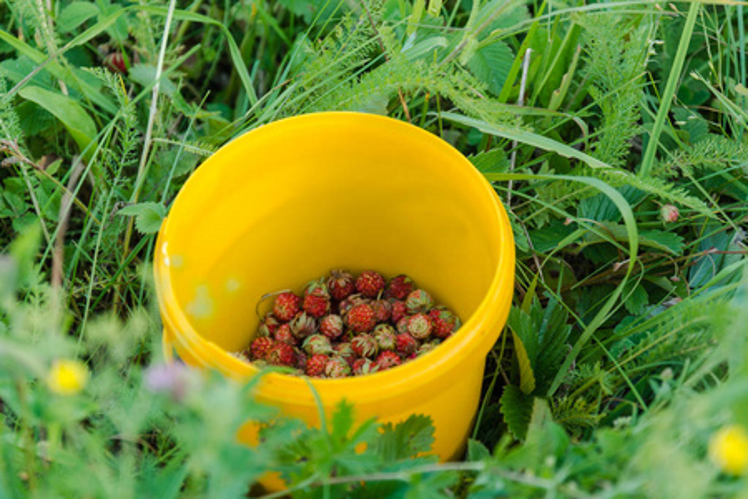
Kindly provide the distance between the strawberry plant leaf near column 517, row 411 and the spot at column 290, row 275.
1: 12.8 cm
2: 28.2 cm
1: 12.8 cm
Is the camera more than 90 cm away from the pile of berries?
1: No
2: Yes
1: No
Find the real distance, not the image one, between the green leaf near column 526, row 138 and the pile of berries near column 351, row 326.
1: 5.6 cm
2: 11.3 cm
2: 11.3 cm
At what distance from the camera does the strawberry plant leaf near column 517, row 411 appear?
1: 33.6 cm
2: 49.8 cm
2: 49.8 cm
what is distance of the green leaf near column 526, row 138 to the camera
1: 107.2 cm
2: 50.5 cm
2: 50.5 cm
What is the distance between the spot at column 499, row 120 and the spot at column 419, row 178, measured point to point?
1: 7.7 cm
2: 4.2 cm
3: 2.3 cm
4: 1.2 cm
2: 4.2 cm
Which is at a greater distance from the camera, the spot at column 700, row 330 or the spot at column 290, row 275?
1: the spot at column 290, row 275
2: the spot at column 700, row 330
1: the spot at column 290, row 275
